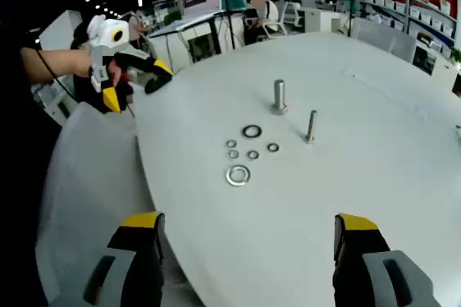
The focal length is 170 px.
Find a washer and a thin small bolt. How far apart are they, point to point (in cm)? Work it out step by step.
Washer: at (238, 167), depth ≈ 25.4 cm
Thin small bolt: at (309, 137), depth ≈ 26.0 cm
Gap across the image ≈ 12.1 cm
Depth gap = 26.0 - 25.4 = 0.6 cm
Distance = √(gap across the image² + depth gap²) = √(12.1² + 0.6²) = 12.1 cm
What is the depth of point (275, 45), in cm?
66.6
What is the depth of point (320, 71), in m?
0.45
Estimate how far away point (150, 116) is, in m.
0.39
